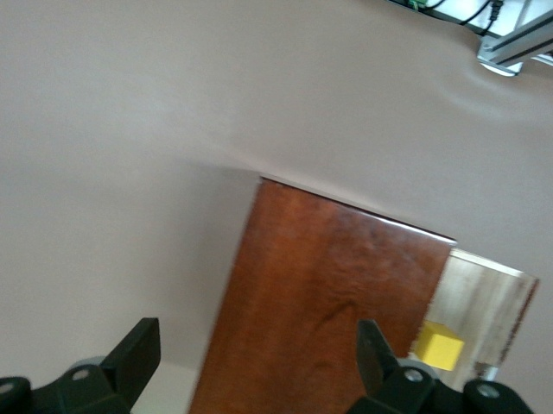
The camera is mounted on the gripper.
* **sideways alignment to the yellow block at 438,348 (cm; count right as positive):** 24.1
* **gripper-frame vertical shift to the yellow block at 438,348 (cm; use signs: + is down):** 16.6
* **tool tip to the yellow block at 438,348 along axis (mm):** 305
